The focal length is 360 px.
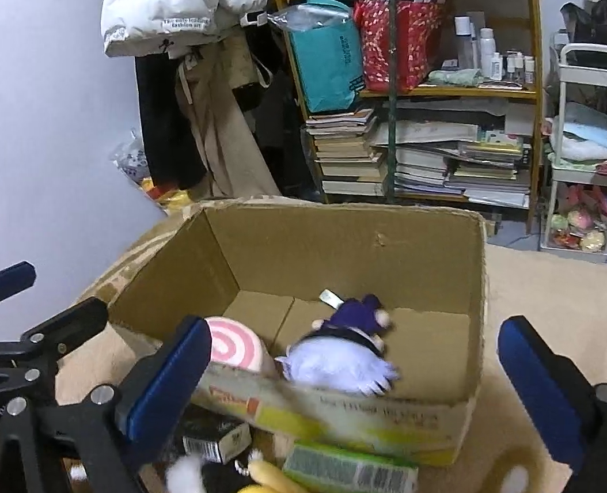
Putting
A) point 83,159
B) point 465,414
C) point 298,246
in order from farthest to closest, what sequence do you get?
point 83,159 > point 298,246 > point 465,414

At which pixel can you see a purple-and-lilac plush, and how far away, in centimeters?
[342,352], 23.5 centimeters

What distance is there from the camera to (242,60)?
0.985 meters

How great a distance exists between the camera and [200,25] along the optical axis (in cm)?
69.9

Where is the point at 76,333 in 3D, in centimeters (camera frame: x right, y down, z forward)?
(-11.1, 4.4, 14.4)

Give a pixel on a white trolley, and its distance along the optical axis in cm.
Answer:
(593, 159), 56.0 cm

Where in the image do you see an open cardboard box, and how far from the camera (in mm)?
(334, 239), 288 mm

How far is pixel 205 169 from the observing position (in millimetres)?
1139

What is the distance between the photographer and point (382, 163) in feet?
3.396

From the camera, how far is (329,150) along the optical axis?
1.055 meters

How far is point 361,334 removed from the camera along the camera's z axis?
252mm

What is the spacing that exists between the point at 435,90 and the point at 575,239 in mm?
547

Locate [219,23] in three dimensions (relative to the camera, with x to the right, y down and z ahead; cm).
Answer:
(-25.1, -59.3, 81.2)

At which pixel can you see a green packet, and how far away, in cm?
[351, 473], 17.1 cm

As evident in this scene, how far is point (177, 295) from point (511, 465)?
0.297 metres

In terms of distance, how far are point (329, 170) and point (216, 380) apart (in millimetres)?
977

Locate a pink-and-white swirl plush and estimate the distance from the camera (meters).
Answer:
(233, 347), 0.253 meters

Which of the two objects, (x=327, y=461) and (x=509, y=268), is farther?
(x=509, y=268)

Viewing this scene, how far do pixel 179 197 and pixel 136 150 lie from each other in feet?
0.751

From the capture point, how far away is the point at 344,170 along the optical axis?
3.567 ft

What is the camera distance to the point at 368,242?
0.905ft

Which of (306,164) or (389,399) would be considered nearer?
(389,399)
